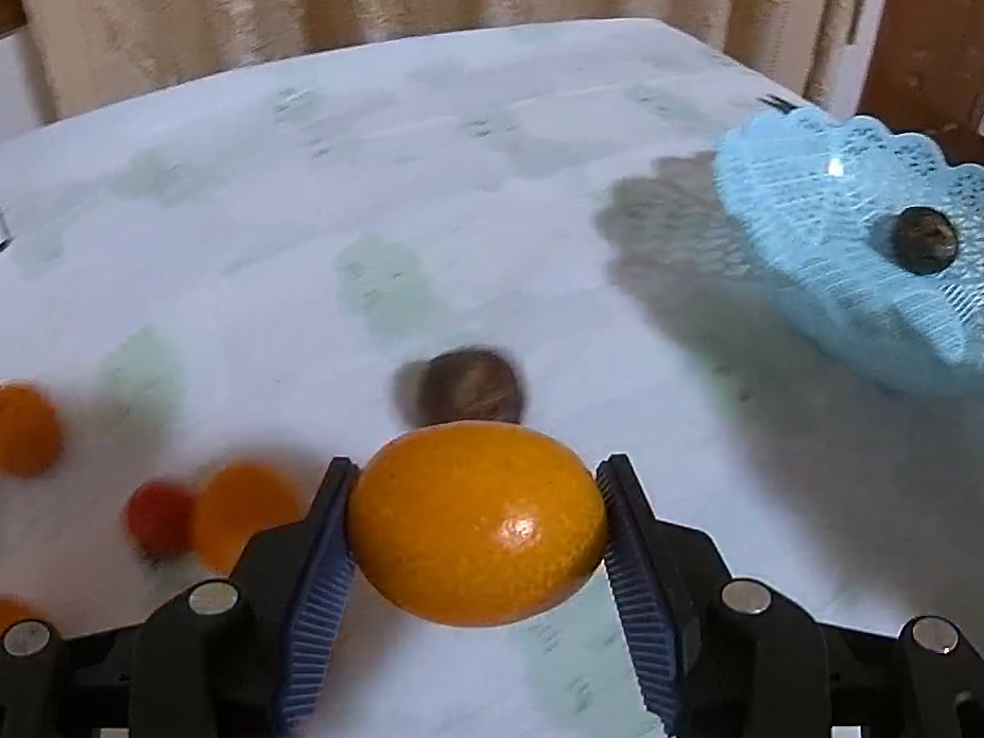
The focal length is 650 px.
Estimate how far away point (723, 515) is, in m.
0.213
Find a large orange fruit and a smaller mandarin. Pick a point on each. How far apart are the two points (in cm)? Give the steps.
Large orange fruit: at (477, 522), depth ≈ 9.6 cm
Smaller mandarin: at (17, 431), depth ≈ 20.2 cm
Offset in the image plane ≈ 17.8 cm
Depth offset = 20.2 − 9.6 = 10.6 cm
Distance = √(offset in the image plane² + depth offset²) = √(17.8² + 10.6²) = 20.7 cm
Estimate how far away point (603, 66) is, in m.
0.500
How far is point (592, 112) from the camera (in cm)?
43.7
